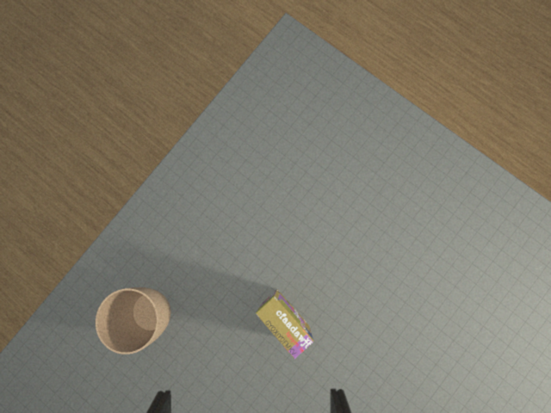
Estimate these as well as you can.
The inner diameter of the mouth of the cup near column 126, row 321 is 7.3 centimeters.
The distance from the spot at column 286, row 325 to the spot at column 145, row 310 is 22.3 centimeters.
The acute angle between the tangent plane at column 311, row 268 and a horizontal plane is 0 degrees.
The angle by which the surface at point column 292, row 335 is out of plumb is 90 degrees.
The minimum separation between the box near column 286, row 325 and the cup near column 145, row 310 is 11.8 centimeters.
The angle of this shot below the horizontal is 82 degrees.
